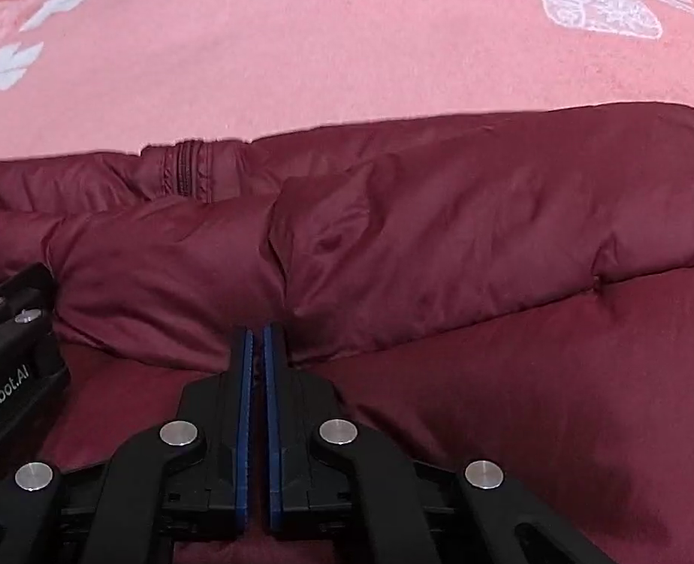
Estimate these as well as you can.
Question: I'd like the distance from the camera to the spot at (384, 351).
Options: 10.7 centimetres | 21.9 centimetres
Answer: 10.7 centimetres

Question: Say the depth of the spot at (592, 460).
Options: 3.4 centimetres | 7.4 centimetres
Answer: 7.4 centimetres

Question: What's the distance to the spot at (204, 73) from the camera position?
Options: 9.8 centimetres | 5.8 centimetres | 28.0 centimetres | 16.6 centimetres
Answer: 28.0 centimetres

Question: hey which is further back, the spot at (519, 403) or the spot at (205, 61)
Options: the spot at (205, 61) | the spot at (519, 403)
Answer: the spot at (205, 61)

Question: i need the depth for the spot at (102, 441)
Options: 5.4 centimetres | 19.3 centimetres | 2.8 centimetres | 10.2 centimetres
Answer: 10.2 centimetres

